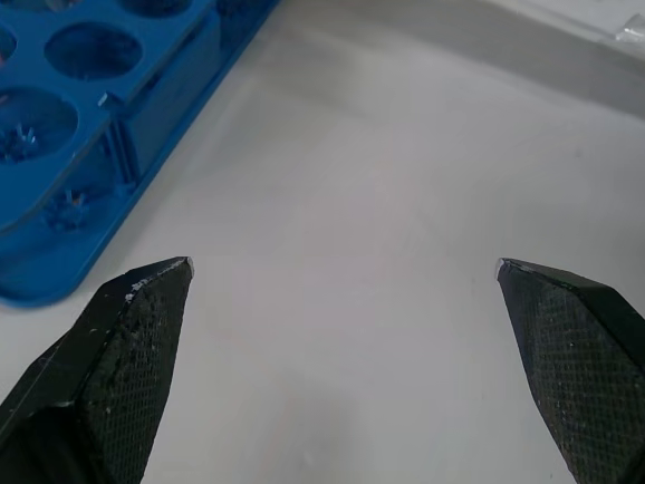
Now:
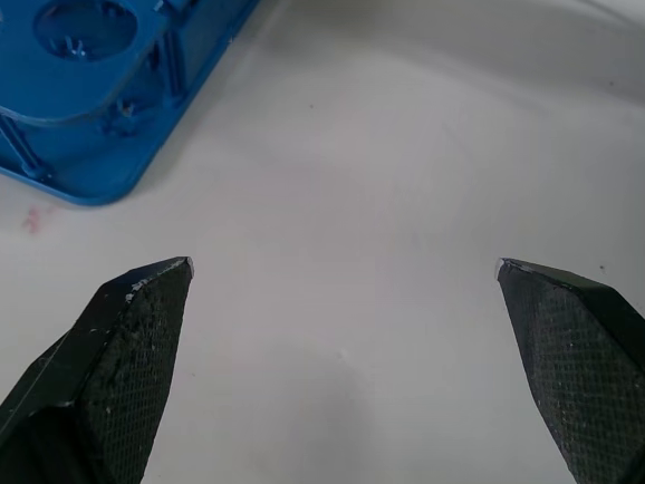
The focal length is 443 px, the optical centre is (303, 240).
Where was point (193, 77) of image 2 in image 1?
[149, 162]
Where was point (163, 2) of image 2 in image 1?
[108, 96]
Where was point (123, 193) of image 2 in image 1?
[68, 291]
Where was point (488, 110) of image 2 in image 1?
[456, 186]
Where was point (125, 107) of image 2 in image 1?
[75, 198]
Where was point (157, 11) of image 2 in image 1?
[101, 105]
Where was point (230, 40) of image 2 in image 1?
[190, 121]
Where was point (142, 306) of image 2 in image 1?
on the gripper
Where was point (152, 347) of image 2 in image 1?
on the gripper
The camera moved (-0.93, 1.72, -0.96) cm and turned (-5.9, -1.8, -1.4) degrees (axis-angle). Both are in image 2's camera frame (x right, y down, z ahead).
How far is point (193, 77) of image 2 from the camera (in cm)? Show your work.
Same point in image 1: (149, 162)
Lens distortion: small
With the camera's turn undone = (149, 162) rotated by (5.9, 1.8, 1.4) degrees = (163, 111)
Shift in y = 111 − 77 = 34 px
Pixels from centre = 111 − 240 = -129 px
Depth = (focal length × move down − pixels from centre × move ahead) / shift = (443 × 1.72 − (-129) × (-0.96)) / 34 = (761.96 − 123.84) / 34 = 638.12 / 34 = 18.8 cm
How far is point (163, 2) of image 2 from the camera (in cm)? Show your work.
Same point in image 1: (108, 96)
Lens distortion: small
With the camera's turn undone = (108, 96) rotated by (5.9, 1.8, 1.4) degrees = (121, 41)
Shift in x = 121 − 163 = -42 px
Pixels from centre = 121 − 303 = -182 px
Depth = (focal length × move right − pixels from centre × move ahead) / shift = (443 × (-0.93) − (-182) × (-0.96)) / (-42) = (-411.99 − 174.72) / (-42) = -586.71 / (-42) = 14.0 cm
